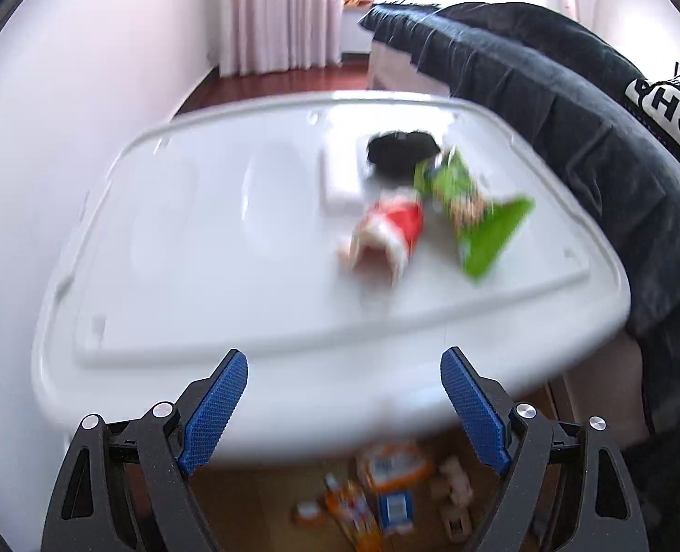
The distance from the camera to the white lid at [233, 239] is 0.222 meters.
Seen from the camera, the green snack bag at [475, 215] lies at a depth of 0.189 meters.
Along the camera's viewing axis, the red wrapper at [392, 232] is 0.180 meters out.
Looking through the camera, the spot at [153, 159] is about 0.297 meters away.
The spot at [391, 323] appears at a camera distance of 0.184 meters.
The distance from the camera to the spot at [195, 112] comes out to 1.166 meters.
